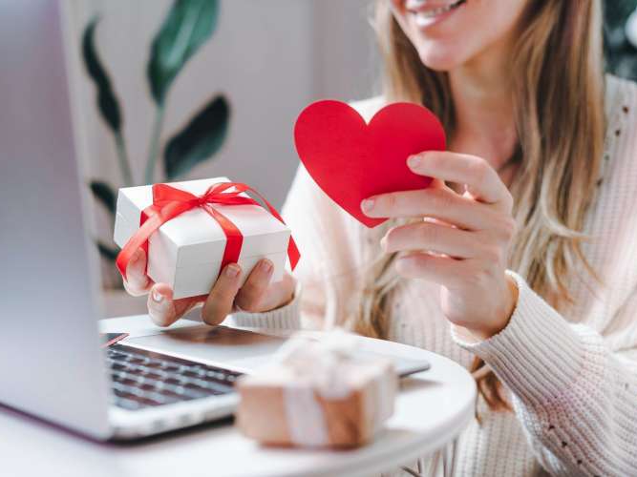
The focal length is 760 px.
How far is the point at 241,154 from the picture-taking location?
262 centimetres

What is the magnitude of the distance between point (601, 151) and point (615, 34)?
2.37 ft

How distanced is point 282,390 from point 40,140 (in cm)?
23

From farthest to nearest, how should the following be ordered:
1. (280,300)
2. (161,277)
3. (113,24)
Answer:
(113,24) → (280,300) → (161,277)

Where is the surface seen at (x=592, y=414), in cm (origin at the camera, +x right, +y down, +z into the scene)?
(29, 18, 80)

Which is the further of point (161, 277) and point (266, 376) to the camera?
point (161, 277)

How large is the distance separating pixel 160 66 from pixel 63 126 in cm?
202

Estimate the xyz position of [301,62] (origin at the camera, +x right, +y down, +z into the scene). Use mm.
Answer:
(-60, -616, 2664)

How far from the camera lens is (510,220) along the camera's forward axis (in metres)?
0.72

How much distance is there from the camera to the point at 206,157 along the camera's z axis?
253 centimetres

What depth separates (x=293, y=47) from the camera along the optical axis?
2654mm

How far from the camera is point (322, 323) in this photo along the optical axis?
4.22 ft

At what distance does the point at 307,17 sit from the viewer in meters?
2.64

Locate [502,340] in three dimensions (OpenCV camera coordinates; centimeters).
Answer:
(19, 10, 77)

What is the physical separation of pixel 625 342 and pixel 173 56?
1810 mm

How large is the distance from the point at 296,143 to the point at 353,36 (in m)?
1.85

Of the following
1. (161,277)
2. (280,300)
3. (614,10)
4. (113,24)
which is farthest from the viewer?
(113,24)

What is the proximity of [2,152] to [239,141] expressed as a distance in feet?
6.83

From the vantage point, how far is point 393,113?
712 mm

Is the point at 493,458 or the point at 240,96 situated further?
the point at 240,96

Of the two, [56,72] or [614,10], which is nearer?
[56,72]

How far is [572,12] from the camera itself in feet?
3.91

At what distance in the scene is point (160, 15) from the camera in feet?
7.95
